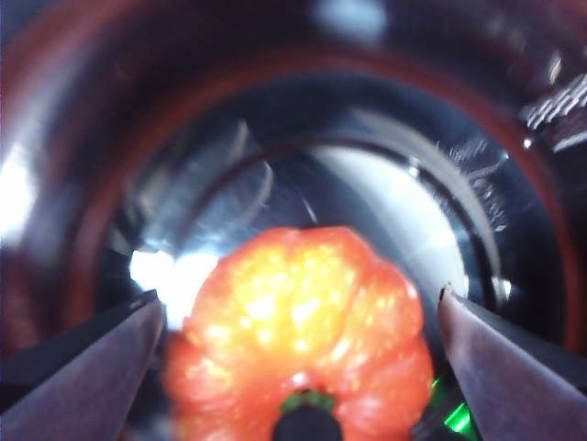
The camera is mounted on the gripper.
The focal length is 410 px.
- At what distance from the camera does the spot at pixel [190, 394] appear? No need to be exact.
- 11 cm
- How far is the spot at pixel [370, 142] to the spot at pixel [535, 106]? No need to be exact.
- 7 cm
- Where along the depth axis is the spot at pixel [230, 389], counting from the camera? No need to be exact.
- 11 cm
